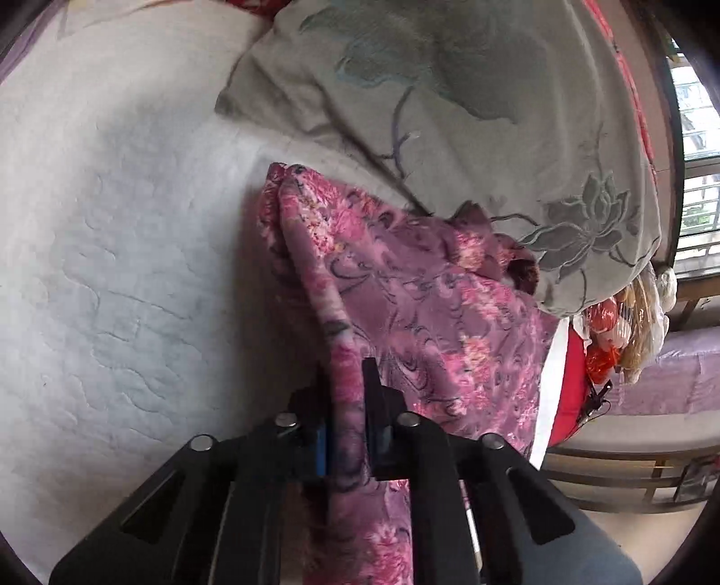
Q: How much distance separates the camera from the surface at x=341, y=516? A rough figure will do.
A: 68 millimeters.
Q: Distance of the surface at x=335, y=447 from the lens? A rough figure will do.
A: 78 millimeters.
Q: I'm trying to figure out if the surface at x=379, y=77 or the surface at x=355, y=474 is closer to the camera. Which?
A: The surface at x=355, y=474.
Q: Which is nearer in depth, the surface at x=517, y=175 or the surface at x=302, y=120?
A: The surface at x=302, y=120.
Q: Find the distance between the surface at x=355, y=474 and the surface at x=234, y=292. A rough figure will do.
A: 110 millimeters.
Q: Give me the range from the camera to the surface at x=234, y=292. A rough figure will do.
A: 141 millimeters.
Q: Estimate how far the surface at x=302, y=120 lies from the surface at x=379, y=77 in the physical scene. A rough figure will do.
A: 61 millimeters.
